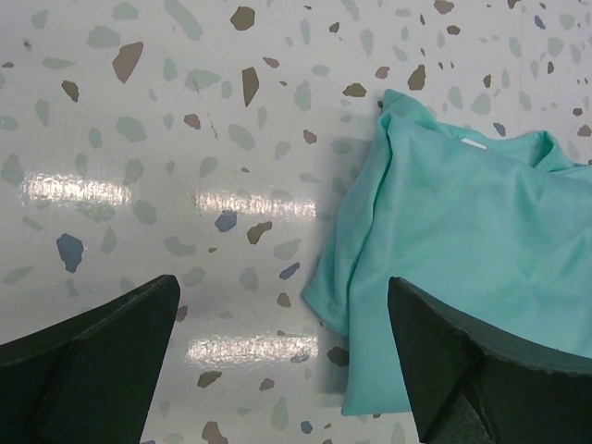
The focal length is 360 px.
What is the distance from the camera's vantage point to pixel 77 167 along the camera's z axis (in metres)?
0.20

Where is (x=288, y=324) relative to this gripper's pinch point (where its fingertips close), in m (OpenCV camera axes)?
(-0.001, 0.042, 0.093)

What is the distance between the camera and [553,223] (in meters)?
0.28

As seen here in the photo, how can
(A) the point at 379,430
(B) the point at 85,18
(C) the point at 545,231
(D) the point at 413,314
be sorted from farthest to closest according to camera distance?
(C) the point at 545,231 > (A) the point at 379,430 > (B) the point at 85,18 > (D) the point at 413,314

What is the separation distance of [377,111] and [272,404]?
22.0 cm

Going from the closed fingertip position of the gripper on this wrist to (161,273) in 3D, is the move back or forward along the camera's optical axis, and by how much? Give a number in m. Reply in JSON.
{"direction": "forward", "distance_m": 0.067}

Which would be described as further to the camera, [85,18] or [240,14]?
[240,14]

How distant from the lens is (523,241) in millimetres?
285

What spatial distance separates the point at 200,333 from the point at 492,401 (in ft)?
0.61

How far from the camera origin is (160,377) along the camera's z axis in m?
0.21

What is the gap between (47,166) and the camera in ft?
0.65

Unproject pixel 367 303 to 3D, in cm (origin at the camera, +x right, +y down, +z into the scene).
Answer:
(4.2, 5.1, 23.1)

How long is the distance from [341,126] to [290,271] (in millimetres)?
110

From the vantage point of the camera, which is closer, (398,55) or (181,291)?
(181,291)

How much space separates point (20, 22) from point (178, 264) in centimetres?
15.8

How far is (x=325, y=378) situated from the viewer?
9.80 inches

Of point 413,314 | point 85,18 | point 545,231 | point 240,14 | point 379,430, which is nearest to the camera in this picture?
point 413,314

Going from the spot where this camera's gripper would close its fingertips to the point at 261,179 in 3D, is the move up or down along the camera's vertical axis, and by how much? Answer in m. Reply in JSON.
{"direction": "up", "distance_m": 0.054}

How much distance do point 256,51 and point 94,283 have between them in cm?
17.7

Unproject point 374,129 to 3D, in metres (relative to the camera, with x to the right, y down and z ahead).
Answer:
(0.054, -0.072, 0.269)

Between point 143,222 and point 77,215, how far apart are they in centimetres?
3.5

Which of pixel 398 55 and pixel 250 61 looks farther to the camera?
pixel 398 55

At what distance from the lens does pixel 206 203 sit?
22.6cm

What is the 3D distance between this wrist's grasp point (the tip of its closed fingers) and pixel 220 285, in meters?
0.09

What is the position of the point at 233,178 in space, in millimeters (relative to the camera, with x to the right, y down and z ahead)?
(-44, -30, 232)

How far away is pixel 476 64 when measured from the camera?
0.31 metres

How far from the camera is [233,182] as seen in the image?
0.762ft
